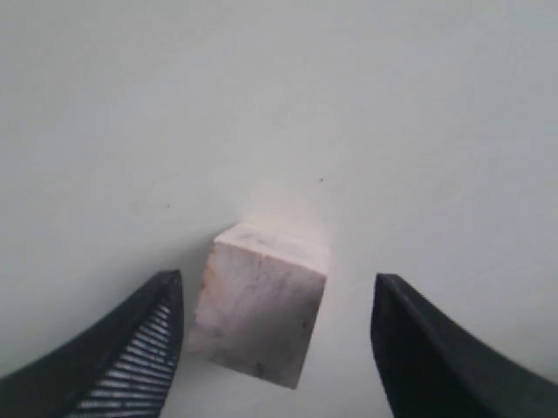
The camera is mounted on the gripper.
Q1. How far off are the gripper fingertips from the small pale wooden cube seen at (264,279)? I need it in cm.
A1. roughly 1.3 cm

